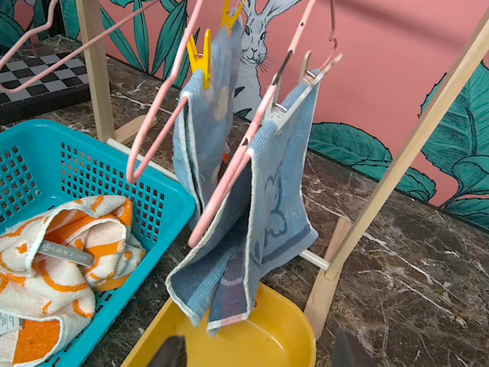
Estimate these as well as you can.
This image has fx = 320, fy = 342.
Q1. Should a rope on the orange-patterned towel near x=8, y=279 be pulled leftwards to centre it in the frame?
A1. no

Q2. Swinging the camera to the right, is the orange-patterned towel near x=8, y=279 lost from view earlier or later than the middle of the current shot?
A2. earlier

